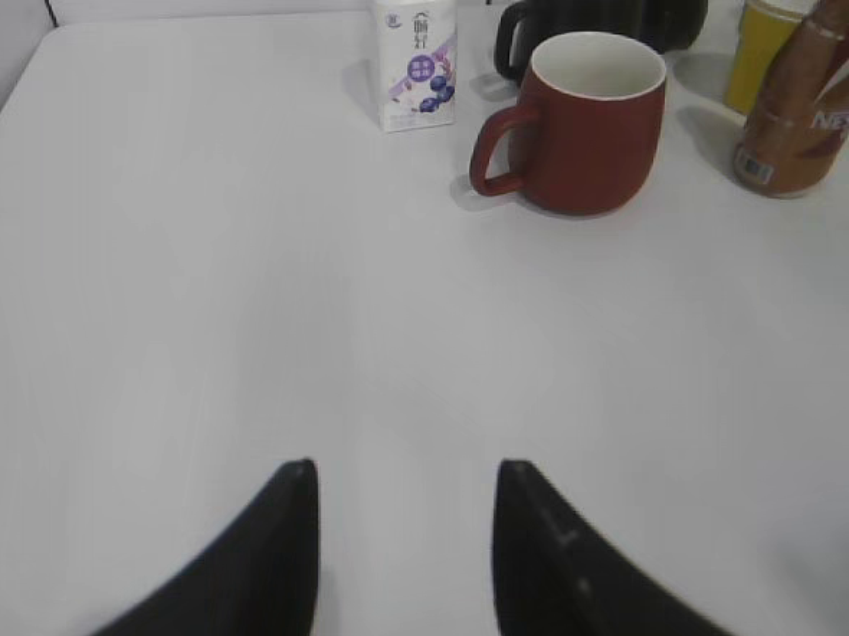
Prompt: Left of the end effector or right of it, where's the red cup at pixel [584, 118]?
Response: right

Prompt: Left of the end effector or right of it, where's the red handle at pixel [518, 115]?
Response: right

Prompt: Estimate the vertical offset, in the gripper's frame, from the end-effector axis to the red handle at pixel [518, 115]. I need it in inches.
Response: up: 1.6 inches

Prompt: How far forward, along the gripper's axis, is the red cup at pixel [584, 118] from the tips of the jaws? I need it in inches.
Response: about 12.2 inches

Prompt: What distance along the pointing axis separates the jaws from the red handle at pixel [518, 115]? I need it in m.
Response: about 0.328 metres

